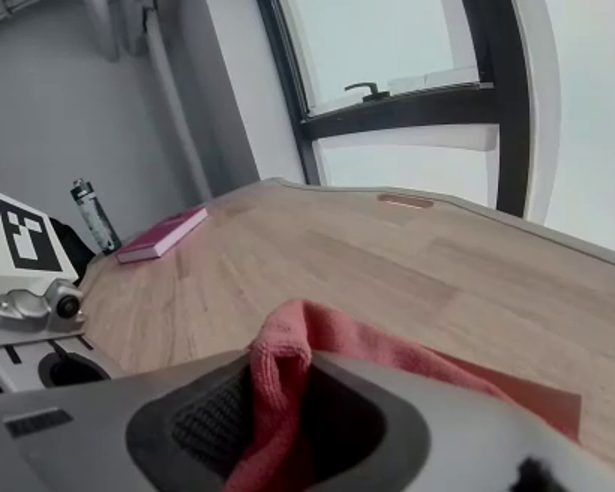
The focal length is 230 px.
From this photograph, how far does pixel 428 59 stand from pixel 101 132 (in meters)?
2.157

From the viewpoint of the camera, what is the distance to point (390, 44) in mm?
597

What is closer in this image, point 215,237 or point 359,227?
point 359,227

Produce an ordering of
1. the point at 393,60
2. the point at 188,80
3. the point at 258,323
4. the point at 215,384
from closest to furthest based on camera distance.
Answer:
1. the point at 215,384
2. the point at 258,323
3. the point at 393,60
4. the point at 188,80

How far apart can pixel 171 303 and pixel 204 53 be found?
133.3 cm

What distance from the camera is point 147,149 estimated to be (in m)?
1.509

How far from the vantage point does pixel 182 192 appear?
5.810 feet

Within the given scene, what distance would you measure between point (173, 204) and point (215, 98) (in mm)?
1075

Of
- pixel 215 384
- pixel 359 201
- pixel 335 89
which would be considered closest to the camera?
pixel 215 384

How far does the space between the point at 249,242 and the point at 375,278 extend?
0.238m

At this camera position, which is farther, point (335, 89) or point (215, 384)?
point (335, 89)

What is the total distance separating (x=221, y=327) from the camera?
0.716 ft

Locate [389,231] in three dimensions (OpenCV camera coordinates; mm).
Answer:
(117, -20, 317)

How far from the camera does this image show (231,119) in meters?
1.009

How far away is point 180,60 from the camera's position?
115.4 centimetres

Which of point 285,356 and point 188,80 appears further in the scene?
point 188,80

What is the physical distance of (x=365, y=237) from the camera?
0.316m

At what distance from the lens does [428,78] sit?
58.0cm

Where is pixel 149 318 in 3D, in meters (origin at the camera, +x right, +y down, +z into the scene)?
(-0.208, 0.100, 0.251)

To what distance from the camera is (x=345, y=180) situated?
111.5 centimetres

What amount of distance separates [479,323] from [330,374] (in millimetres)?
152

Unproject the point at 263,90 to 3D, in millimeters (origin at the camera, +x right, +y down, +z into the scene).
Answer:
(-194, -734, 921)

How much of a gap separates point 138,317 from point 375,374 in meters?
0.321
